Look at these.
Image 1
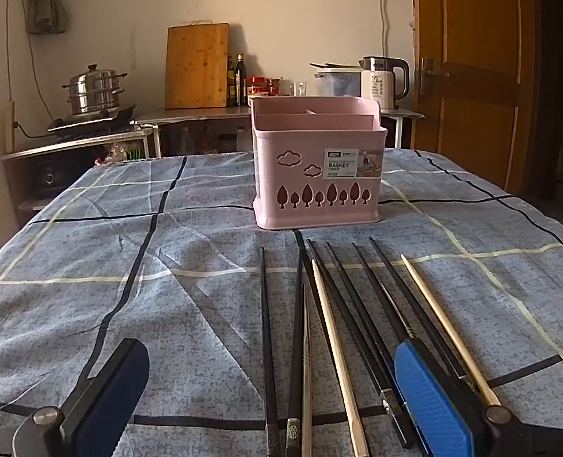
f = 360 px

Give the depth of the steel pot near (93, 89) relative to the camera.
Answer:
4.3 feet
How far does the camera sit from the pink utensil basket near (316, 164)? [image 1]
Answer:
1.2 feet
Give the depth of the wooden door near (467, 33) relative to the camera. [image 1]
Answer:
4.4 feet
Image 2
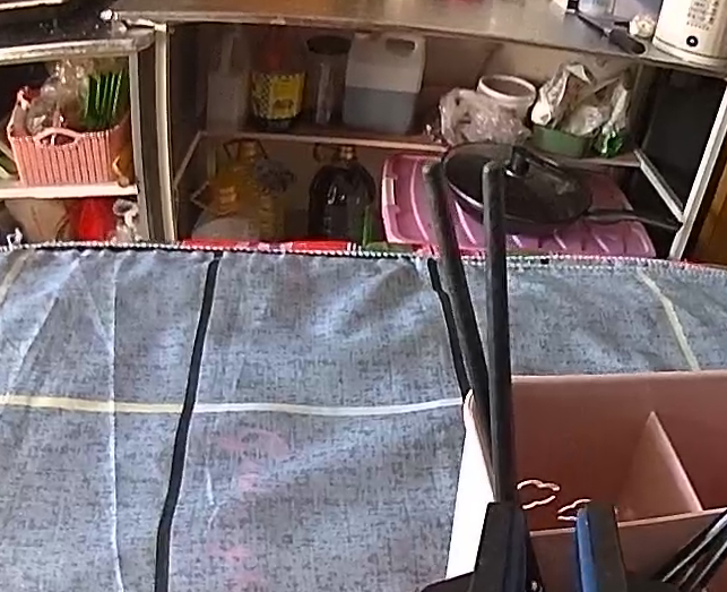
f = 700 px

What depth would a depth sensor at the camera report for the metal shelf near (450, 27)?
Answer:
3.5 feet
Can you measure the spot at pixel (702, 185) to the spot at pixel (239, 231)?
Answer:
3.1 feet
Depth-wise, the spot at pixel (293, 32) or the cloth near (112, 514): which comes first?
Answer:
the cloth near (112, 514)
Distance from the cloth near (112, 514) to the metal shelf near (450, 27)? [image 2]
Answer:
3.1 feet
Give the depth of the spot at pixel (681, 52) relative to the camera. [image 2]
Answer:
3.5 feet
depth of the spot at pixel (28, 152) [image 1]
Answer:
4.0 feet
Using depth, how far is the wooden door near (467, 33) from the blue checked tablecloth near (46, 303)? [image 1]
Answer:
6.0 feet
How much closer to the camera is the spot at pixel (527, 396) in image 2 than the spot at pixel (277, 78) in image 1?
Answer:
4.9 feet
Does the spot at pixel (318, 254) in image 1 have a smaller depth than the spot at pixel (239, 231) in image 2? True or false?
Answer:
true
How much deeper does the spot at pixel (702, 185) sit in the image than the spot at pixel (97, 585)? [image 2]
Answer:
3.0 feet
